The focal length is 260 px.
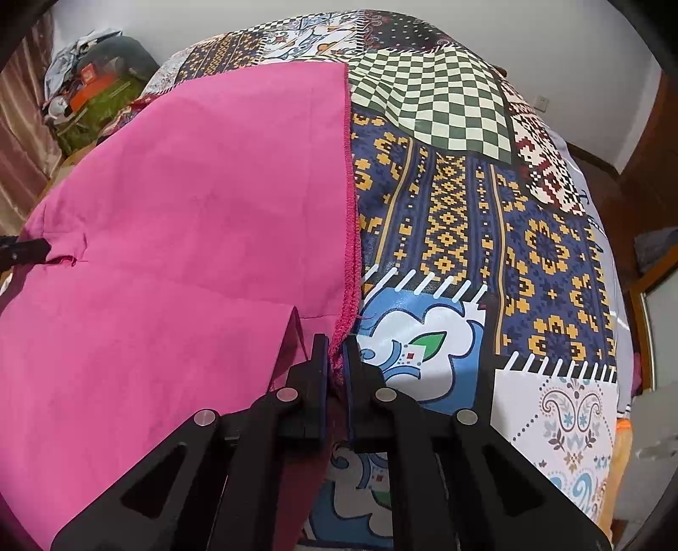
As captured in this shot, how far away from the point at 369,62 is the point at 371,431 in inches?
13.69

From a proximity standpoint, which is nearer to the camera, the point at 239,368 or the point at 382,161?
the point at 239,368

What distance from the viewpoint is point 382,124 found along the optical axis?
0.539ft

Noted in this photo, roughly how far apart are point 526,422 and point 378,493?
74mm

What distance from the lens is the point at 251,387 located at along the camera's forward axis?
0.327 ft

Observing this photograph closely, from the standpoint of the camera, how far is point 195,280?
121mm

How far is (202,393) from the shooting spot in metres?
0.097

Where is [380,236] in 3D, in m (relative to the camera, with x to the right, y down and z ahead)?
(0.027, -0.025, 0.145)

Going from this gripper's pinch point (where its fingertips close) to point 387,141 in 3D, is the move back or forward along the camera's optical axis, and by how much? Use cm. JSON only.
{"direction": "forward", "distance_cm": 3.0}

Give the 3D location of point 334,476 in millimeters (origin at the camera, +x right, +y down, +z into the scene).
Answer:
(1, 82, 88)

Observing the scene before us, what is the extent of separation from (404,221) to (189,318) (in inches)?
5.06

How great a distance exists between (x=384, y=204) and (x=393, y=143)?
0.170 ft

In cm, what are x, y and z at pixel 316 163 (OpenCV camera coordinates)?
(-0.9, -6.7, 14.0)

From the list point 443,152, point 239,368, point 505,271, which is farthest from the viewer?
point 443,152

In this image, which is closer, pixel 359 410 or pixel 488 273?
pixel 359 410

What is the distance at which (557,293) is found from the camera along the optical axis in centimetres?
11.4

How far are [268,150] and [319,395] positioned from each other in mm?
134

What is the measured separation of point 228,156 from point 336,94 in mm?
90

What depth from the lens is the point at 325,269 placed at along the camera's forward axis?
0.420 ft

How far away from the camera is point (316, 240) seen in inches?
5.20

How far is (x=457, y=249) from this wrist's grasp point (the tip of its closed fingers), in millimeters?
90

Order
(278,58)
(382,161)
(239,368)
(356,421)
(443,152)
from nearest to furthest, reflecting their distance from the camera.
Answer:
(356,421)
(239,368)
(382,161)
(443,152)
(278,58)

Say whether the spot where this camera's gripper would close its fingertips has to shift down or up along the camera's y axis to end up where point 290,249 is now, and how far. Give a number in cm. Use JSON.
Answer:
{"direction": "up", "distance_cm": 5.3}

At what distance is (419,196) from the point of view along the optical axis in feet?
0.518

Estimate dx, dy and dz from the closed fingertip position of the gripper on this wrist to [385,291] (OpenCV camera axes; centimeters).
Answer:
(2.6, -3.1, 0.4)

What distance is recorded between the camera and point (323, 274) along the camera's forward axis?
12.7 centimetres
